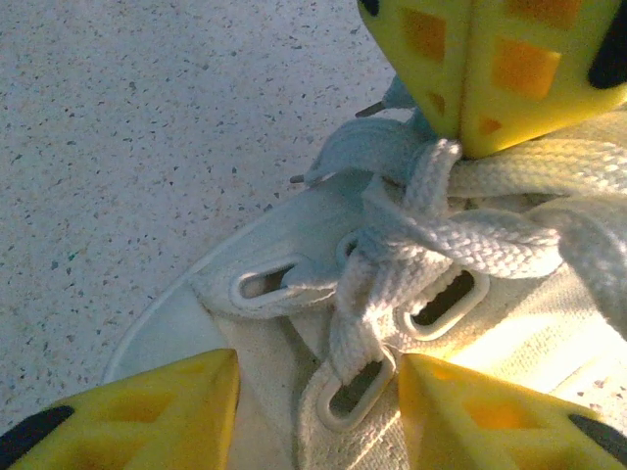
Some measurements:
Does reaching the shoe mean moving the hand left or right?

I'm going with right.

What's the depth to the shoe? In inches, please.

2.7 in.

